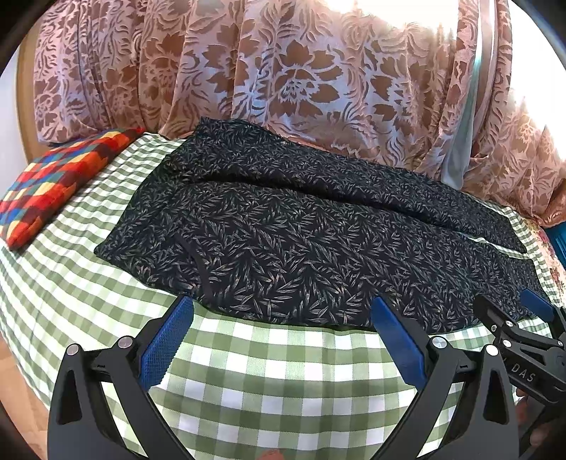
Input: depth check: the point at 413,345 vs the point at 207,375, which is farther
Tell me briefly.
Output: Probably the point at 207,375.
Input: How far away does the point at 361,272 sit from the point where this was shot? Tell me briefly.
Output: 9 inches from the camera.
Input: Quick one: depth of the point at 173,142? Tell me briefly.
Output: 17 inches or so.
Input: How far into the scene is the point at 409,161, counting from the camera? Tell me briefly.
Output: Somewhere near 18 inches.
